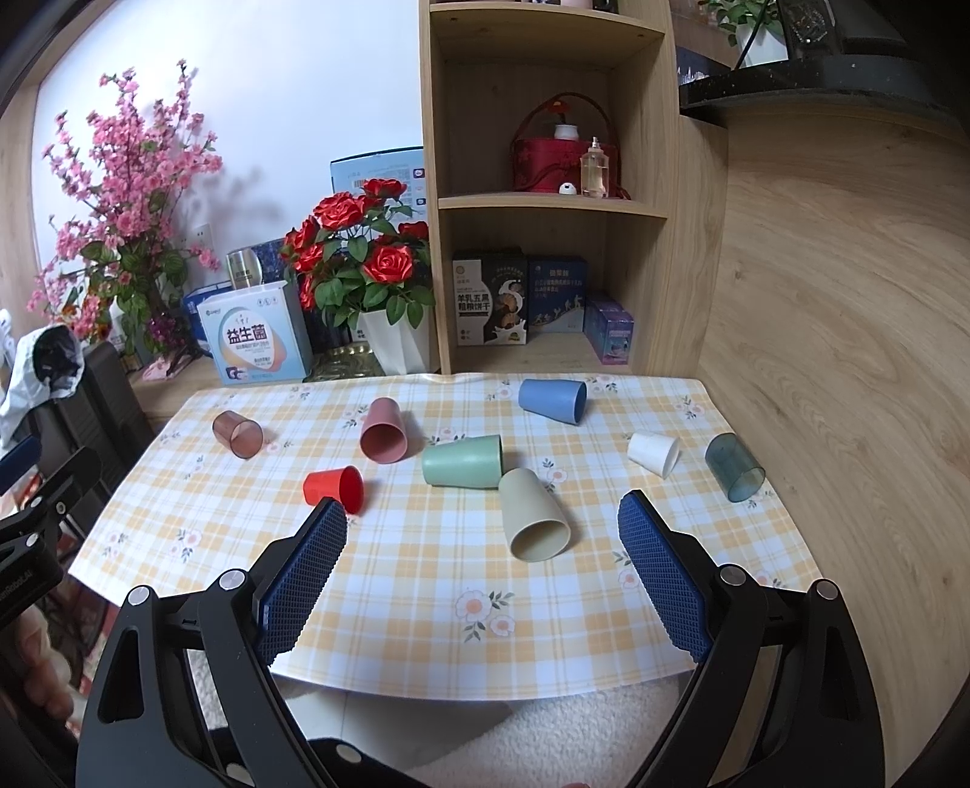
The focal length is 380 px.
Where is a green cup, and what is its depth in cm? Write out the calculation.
Pixel: (473, 460)
Endpoints: (460, 440), (463, 487)
Size in pixels = √((463 − 460)² + (487 − 440)²) = 47 px
True size ≈ 6.3 cm
Depth = focal length × true size / size in pixels = 380 × 6.3 / 47 = 50.9 cm
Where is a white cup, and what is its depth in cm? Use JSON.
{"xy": [652, 450], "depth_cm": 49.2}
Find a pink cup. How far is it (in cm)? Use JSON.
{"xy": [382, 433], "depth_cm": 57.8}
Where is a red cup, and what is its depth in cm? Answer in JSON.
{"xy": [341, 485], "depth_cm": 44.9}
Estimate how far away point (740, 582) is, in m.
0.07
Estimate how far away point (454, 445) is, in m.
0.49
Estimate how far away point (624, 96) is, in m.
0.58
